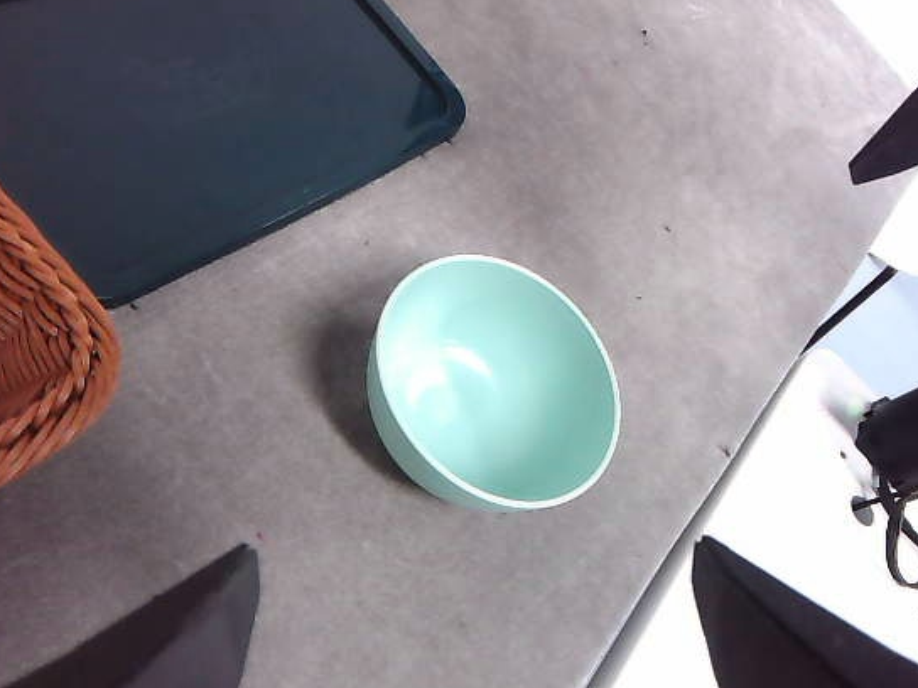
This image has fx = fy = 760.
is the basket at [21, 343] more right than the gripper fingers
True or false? false
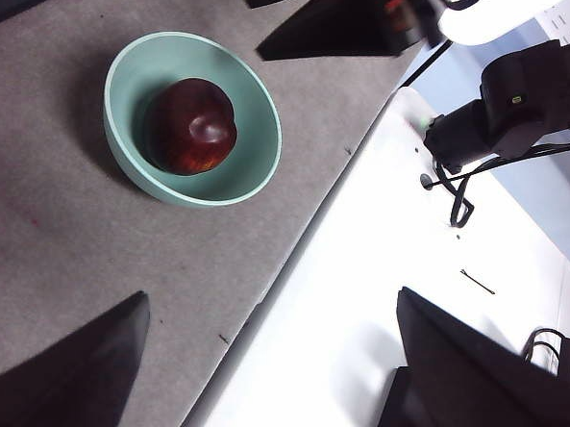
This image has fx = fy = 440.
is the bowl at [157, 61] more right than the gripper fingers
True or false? false
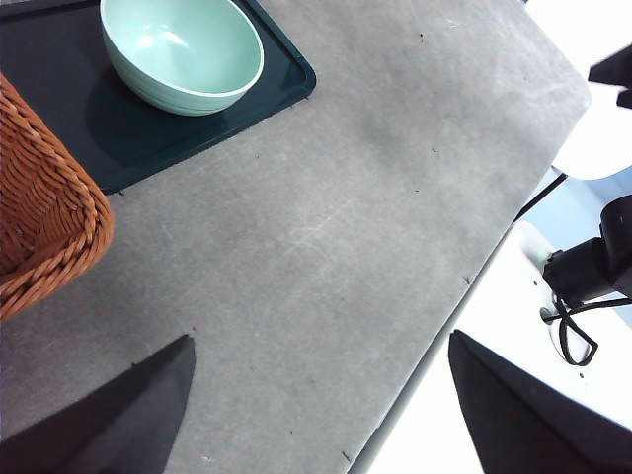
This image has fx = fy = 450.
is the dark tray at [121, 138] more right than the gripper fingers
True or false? false
